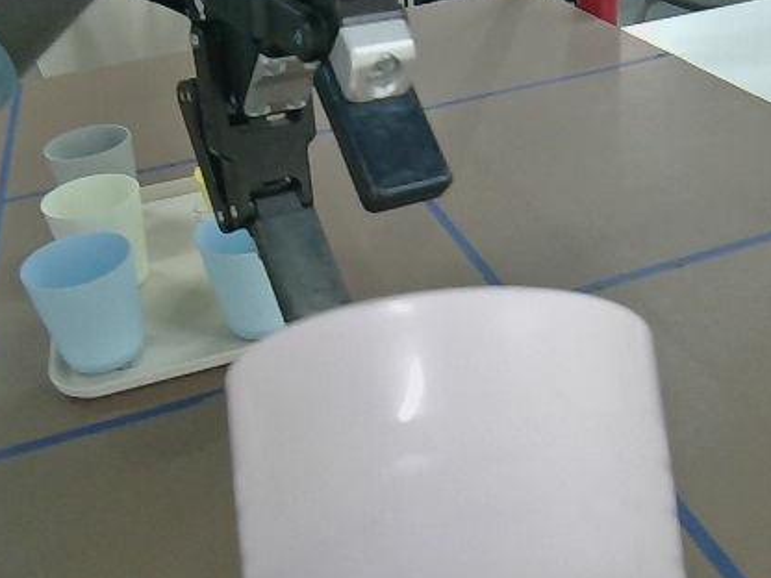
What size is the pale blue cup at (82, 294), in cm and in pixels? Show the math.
Physical size: about 10.3 cm
Edge pixels: (70, 235), (98, 374)
Size in pixels = sqrt((98 - 70)^2 + (374 - 235)^2) = 142 px
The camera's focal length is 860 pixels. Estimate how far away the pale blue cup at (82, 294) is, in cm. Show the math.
Distance from the camera = focal length * physical size / size in pixels = 860 * 10.3 / 142 = 62.4 cm
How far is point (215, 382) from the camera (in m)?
0.606
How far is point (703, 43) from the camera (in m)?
1.378
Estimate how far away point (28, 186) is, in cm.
91.8
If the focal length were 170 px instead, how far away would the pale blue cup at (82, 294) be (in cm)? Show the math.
Distance from the camera = focal length * physical size / size in pixels = 170 * 10.3 / 142 = 12.3 cm
